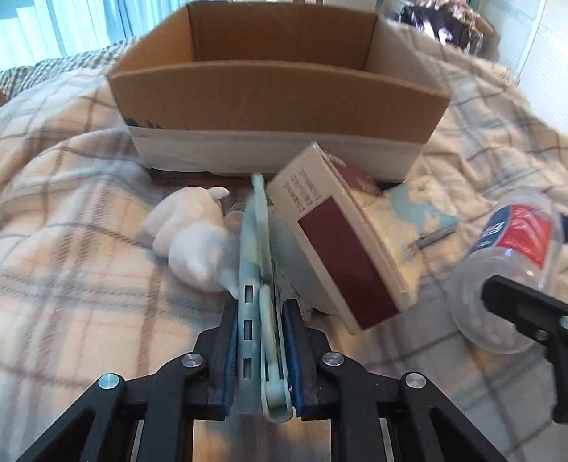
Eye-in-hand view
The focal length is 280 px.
The camera's distance to pixel column 49, row 333 comes out to 8.4 centimetres.
In the comparison between pixel column 338, row 227 and pixel column 32, row 143, the closer to the camera is pixel column 338, row 227.
Pixel column 322, row 92 has a depth from the camera of 13.8 centimetres.
Comparing pixel column 339, row 330 and pixel column 458, row 155, the smaller distance from the camera belongs to pixel column 339, row 330.
Relative to the camera, pixel column 55, row 224 sits at a depth of 12.3 centimetres.
The distance of pixel column 322, row 92 from pixel column 339, row 330 is about 13.6 centimetres.
